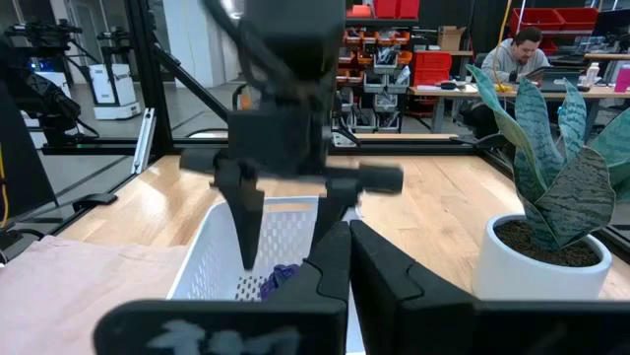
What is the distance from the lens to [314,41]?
0.536 feet

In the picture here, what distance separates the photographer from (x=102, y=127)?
11.264 ft

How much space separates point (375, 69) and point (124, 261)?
6.361 ft

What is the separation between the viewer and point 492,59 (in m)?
2.498

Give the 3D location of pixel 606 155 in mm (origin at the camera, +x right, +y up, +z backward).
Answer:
(248, 21, -269)

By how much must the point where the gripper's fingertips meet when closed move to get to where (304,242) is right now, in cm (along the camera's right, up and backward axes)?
(-2.4, -5.0, -24.0)

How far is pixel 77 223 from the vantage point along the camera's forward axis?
0.444 m

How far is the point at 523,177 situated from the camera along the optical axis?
273 millimetres

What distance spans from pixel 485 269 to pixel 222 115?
22.59 inches

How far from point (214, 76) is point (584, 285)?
5094 mm

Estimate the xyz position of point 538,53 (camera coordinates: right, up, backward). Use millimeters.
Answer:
(1656, 935, -2346)

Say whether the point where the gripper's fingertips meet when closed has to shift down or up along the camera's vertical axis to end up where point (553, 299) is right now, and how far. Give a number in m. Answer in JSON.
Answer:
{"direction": "down", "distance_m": 0.082}

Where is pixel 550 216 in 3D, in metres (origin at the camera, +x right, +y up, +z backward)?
(0.195, -0.031, -0.262)

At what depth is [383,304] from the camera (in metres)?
0.066

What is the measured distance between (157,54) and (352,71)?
168.6cm

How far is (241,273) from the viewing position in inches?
13.62

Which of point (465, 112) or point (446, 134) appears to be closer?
point (446, 134)

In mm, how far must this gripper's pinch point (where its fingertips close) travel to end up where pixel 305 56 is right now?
105

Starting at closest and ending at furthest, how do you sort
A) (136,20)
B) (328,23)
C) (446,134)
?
(328,23) < (136,20) < (446,134)

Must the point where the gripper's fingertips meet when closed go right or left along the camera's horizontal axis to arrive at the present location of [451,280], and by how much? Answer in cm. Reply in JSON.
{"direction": "right", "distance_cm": 13.5}

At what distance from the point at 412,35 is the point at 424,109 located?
1377 millimetres

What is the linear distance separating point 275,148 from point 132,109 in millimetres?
4032

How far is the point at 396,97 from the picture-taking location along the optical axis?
6.995 feet

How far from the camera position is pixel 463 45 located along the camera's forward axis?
353.9cm

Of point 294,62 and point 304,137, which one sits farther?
point 304,137

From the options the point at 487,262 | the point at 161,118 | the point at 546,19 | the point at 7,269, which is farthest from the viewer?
the point at 546,19

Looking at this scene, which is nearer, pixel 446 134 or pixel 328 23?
pixel 328 23
